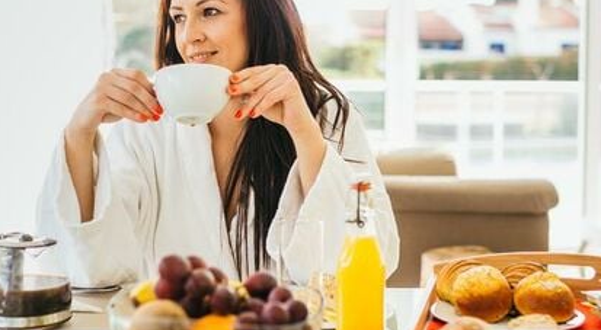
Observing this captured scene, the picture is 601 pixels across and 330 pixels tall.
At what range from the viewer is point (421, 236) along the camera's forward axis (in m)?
2.95

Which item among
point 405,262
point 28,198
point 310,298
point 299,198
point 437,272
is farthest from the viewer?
point 28,198

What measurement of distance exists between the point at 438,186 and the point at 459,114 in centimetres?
219

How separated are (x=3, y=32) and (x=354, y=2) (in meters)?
1.84

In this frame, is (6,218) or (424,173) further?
(6,218)

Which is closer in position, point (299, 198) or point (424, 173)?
point (299, 198)

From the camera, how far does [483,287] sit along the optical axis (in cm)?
108

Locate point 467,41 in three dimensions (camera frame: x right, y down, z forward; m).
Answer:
(0.94, -0.69, 4.83)

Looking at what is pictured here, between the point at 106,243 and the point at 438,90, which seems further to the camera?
the point at 438,90

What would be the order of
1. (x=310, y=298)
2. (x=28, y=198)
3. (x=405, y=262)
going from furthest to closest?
(x=28, y=198), (x=405, y=262), (x=310, y=298)

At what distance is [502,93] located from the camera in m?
5.00

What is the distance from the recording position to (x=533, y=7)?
479cm

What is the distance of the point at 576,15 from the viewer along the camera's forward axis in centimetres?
481

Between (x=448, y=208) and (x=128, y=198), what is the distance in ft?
5.17

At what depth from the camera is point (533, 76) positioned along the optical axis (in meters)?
4.90

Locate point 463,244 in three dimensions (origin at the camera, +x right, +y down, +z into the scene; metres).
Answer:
(0.55, 0.27, 2.94)

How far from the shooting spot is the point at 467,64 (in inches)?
192

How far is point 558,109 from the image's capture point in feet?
16.2

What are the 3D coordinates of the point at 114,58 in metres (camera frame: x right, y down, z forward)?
(-1.00, -0.57, 4.70)

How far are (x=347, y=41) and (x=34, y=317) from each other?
3.82 meters

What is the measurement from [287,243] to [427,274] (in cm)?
154

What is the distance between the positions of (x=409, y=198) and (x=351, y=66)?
6.66 ft

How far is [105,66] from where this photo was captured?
15.2 feet
